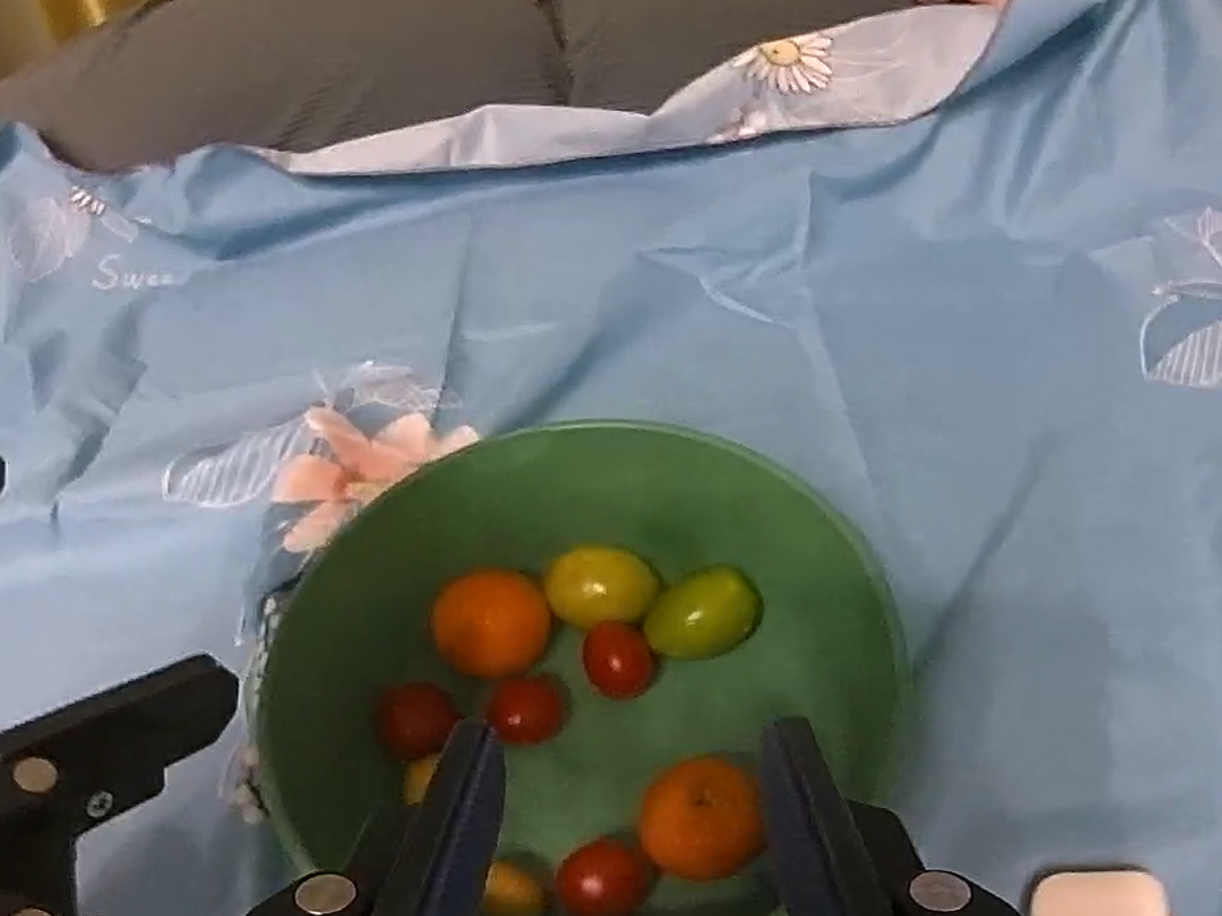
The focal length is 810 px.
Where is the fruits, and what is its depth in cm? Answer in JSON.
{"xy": [607, 683], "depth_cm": 30.7}
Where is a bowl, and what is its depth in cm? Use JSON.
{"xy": [593, 537], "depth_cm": 33.1}
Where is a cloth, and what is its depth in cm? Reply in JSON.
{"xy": [973, 364], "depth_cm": 42.8}
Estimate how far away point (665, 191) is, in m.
0.532
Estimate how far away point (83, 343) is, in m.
0.506
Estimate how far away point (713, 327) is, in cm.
44.7
